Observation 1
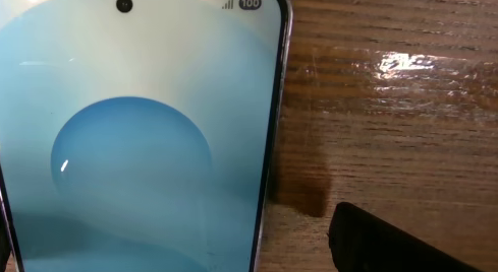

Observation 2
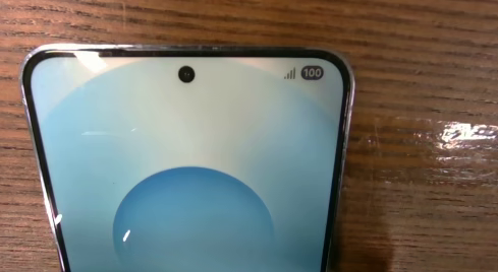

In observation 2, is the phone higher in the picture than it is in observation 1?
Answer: No.
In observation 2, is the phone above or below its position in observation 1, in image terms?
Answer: Below.
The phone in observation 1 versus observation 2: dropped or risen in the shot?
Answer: Risen.
